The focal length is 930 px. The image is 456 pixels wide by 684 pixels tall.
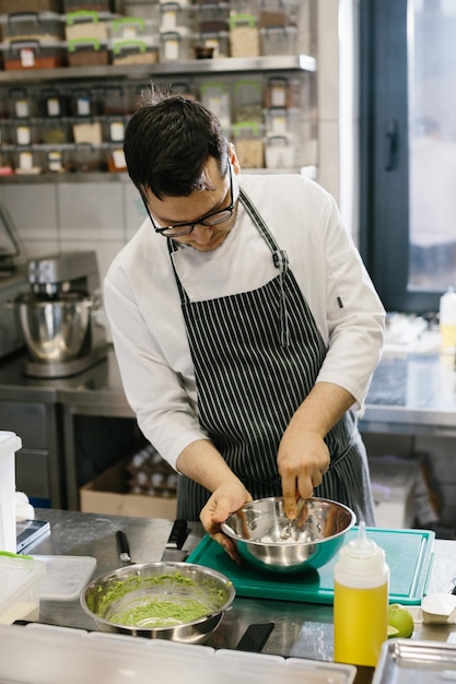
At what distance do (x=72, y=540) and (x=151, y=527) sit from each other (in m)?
0.16

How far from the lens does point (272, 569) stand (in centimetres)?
156

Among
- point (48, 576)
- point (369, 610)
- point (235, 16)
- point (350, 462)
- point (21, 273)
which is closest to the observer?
point (369, 610)

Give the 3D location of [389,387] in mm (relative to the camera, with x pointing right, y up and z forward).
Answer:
(514, -144, 2949)

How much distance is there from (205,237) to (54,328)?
5.25ft

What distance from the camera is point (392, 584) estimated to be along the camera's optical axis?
156 cm

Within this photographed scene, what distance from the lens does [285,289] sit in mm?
1936

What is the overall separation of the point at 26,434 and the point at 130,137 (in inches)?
68.1

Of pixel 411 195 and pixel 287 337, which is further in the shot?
pixel 411 195

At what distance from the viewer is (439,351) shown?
3303 millimetres

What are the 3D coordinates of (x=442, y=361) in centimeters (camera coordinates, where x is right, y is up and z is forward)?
(74, -7, 323)

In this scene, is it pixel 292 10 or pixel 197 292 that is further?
pixel 292 10

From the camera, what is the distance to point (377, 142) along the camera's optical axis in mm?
3631

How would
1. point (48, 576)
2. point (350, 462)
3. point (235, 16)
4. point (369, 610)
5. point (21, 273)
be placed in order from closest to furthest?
point (369, 610) → point (48, 576) → point (350, 462) → point (235, 16) → point (21, 273)

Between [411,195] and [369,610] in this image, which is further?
[411,195]

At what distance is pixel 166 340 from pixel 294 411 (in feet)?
1.00

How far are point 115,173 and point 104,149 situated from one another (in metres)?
0.17

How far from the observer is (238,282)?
1935 millimetres

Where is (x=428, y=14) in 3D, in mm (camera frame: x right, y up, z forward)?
(753, 1232, 3494)

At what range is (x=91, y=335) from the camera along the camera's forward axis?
340 centimetres

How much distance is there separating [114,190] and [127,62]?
21.8 inches

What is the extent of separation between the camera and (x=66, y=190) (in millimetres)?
3650

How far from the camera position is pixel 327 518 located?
65.2 inches
